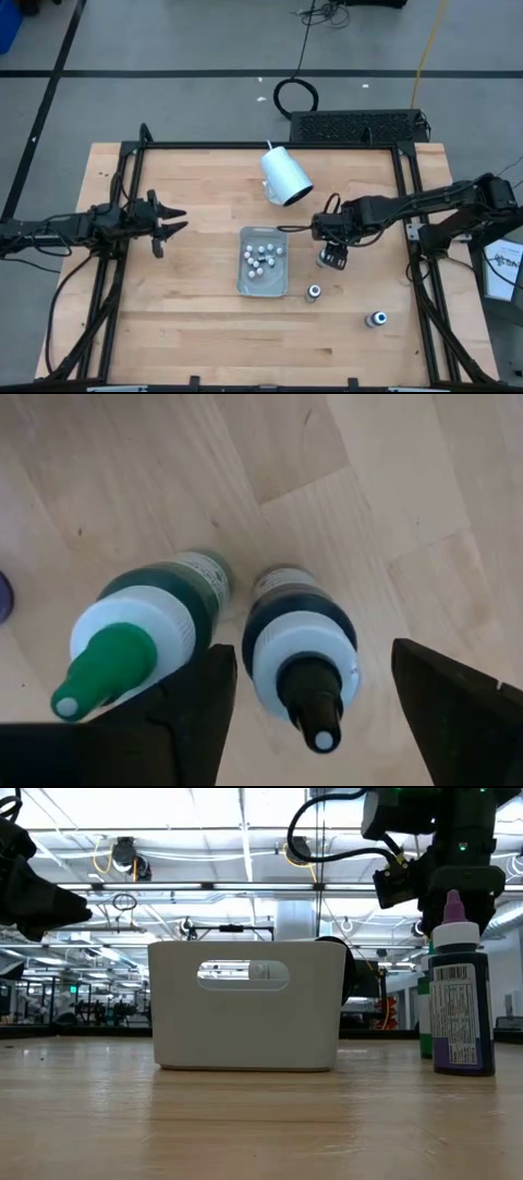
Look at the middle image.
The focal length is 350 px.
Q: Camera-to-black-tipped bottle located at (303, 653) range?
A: Approximately 8.5 centimetres.
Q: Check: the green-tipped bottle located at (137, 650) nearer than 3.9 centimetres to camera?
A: no
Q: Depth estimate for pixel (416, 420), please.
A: Maybe 16.5 centimetres.
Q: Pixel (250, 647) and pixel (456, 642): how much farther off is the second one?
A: That's about 8.7 centimetres.
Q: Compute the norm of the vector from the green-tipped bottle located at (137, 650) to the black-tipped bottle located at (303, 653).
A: ~3.7 centimetres
